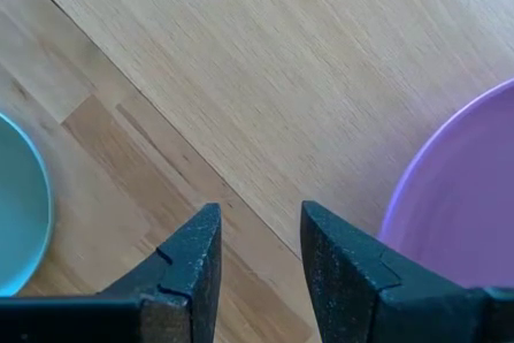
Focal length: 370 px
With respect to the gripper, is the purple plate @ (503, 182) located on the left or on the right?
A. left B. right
B
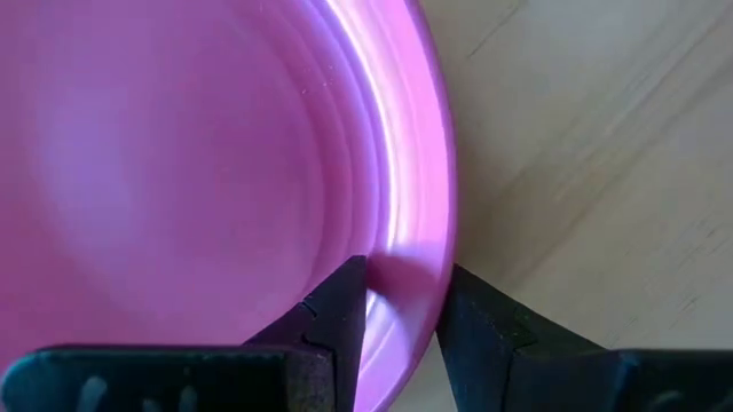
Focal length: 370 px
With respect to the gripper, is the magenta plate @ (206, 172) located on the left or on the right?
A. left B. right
A
